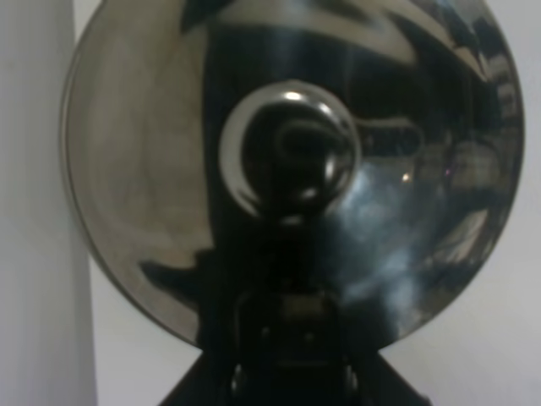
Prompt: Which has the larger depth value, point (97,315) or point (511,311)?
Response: Point (97,315).

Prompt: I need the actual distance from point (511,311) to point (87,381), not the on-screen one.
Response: 29.0 cm.

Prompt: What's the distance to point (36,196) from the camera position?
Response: 32.6 cm.

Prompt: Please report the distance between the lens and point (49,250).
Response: 33.6 cm.

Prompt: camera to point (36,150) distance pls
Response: 32.5 cm.

